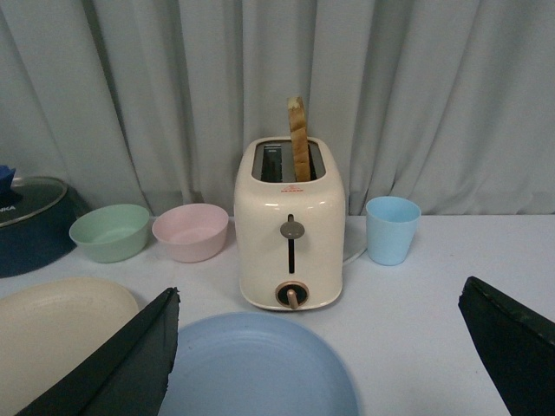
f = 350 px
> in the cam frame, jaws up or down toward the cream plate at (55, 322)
Nudge it down.
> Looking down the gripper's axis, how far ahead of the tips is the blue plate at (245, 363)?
About 15.9 centimetres, forward only.
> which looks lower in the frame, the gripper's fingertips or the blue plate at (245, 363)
The blue plate at (245, 363) is lower in the frame.
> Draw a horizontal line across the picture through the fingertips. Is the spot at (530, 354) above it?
No.
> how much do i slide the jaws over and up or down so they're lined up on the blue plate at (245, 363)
Shift 4.3 centimetres to the left and 25.1 centimetres down.
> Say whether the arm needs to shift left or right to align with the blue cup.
Right, as far as I can tell.
